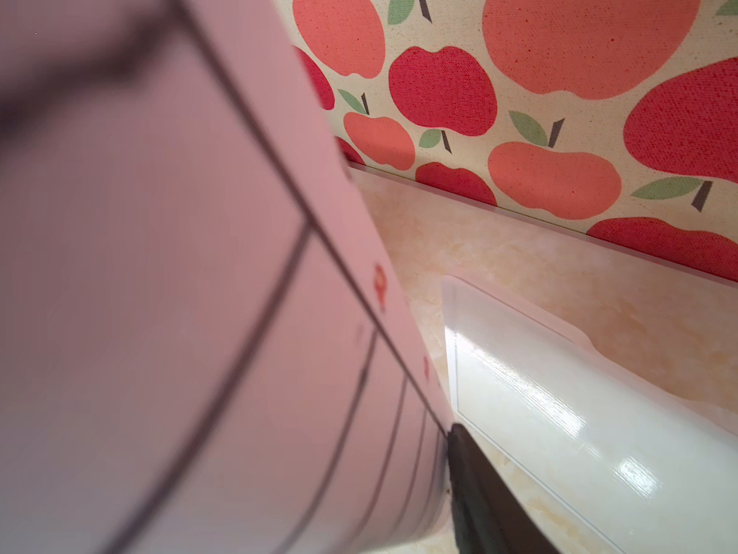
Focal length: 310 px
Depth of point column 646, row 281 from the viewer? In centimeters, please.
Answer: Depth: 42.2 centimeters.
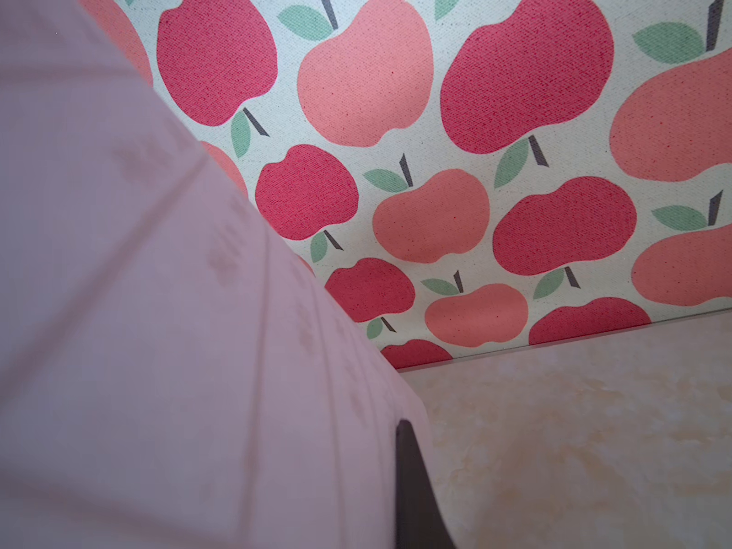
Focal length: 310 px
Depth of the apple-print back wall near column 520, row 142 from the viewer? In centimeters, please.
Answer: Depth: 37.5 centimeters.
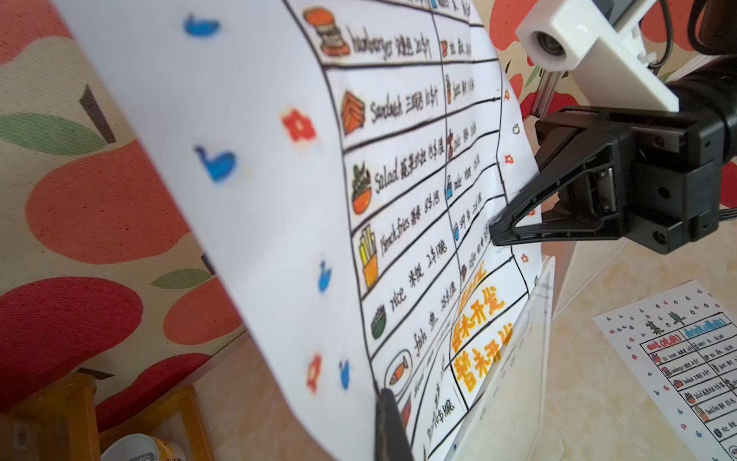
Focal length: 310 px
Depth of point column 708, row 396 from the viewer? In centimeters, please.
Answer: Depth: 41.8 centimeters.
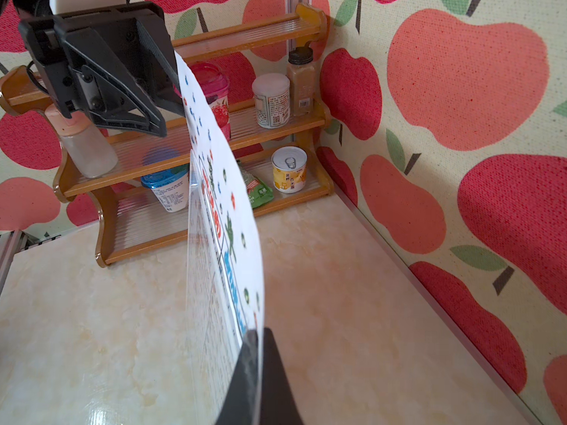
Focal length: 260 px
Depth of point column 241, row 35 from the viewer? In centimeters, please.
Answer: Depth: 42.4 centimeters.
